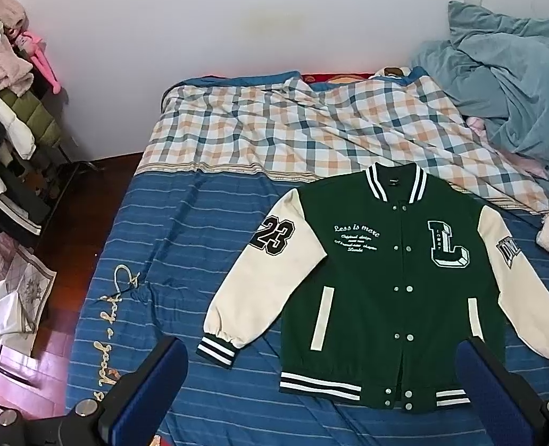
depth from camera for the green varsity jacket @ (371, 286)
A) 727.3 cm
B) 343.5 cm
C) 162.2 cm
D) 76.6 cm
D
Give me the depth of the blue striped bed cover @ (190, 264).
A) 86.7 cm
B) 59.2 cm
A
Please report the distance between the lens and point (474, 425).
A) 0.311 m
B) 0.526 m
B
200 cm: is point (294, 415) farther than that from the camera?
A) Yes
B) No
B
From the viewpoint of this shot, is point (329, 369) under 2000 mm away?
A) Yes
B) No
A
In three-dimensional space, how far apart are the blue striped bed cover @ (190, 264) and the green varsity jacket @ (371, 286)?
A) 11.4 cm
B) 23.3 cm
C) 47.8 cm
C
